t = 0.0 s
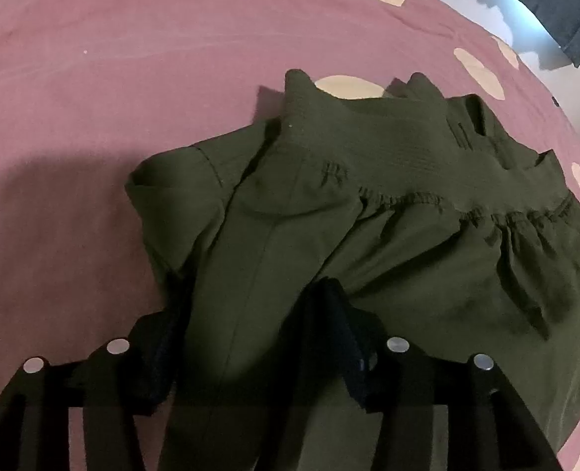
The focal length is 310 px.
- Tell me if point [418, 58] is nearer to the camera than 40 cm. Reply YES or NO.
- YES.
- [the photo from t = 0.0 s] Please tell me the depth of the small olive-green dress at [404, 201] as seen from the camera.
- 14.2 cm.
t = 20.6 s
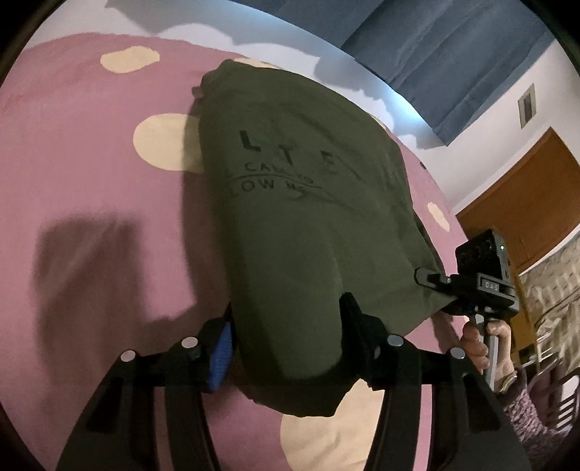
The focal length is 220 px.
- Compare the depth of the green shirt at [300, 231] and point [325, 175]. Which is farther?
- Point [325, 175].
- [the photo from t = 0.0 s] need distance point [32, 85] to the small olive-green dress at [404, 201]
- 21.6 cm.
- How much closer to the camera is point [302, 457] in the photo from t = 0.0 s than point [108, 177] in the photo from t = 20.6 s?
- 2.2 cm.
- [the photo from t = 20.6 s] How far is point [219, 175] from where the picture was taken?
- 11.8 cm.
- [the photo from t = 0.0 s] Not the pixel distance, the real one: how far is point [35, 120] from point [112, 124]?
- 4.7 cm.
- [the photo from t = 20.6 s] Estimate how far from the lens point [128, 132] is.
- 14.0 cm.
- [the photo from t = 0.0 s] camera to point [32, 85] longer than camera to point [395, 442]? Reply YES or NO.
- YES.
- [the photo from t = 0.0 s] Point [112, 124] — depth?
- 12.4 cm.
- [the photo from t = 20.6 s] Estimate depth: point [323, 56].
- 53.4 cm.
